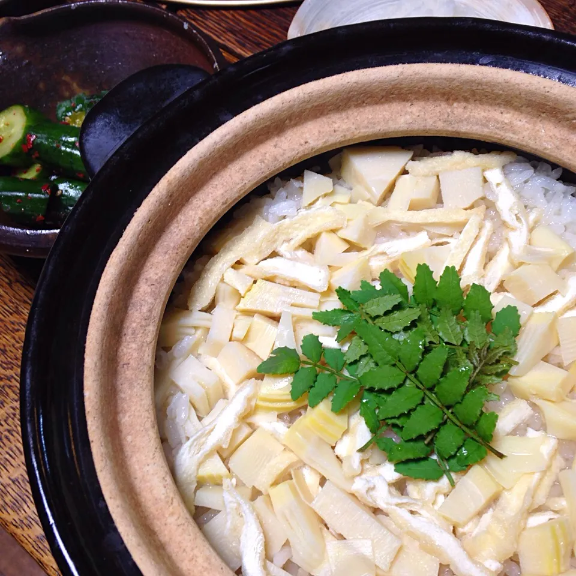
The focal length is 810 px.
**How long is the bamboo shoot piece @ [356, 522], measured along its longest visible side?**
about 1.3 inches

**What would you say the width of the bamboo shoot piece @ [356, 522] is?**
about 0.5 inches

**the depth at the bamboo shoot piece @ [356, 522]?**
about 10.5 inches

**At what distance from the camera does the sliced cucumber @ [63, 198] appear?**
about 15.7 inches

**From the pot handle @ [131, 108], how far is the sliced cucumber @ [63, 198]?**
about 3.6 inches

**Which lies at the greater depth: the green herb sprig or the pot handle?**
the pot handle

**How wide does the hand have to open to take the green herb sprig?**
about 2.7 inches

